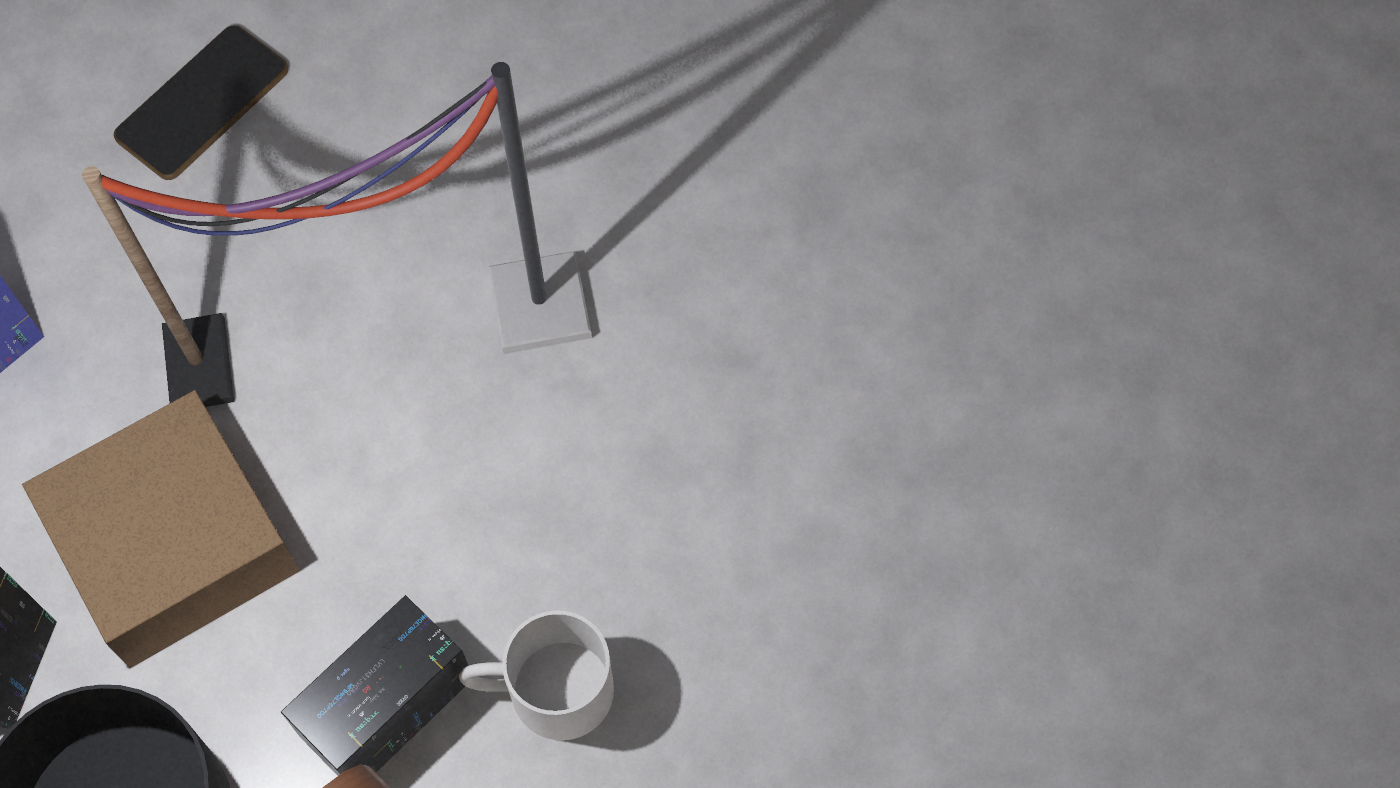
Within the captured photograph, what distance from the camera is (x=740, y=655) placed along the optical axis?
5.127 feet

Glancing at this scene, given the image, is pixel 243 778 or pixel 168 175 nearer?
pixel 243 778

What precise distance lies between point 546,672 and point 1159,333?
23.65 inches

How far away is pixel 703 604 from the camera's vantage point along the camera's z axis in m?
1.580

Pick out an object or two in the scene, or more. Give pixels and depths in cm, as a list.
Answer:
- box [379,691]: 146.7 cm

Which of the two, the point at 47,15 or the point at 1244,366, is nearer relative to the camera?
the point at 1244,366

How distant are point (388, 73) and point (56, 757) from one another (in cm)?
67.1

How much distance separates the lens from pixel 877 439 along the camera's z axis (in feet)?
5.374

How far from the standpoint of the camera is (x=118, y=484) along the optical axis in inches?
60.82

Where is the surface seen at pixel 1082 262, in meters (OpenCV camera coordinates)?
(0.336, -0.115, 1.706)

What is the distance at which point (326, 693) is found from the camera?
1467mm

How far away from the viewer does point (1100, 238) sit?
5.627ft

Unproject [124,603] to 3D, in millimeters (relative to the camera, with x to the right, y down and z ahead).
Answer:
(-446, 162, 1505)

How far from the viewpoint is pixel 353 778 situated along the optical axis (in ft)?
3.175

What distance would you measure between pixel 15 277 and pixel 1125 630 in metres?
0.995

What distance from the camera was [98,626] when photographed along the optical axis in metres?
1.498

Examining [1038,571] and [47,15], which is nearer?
[1038,571]

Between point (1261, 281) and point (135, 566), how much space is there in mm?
977
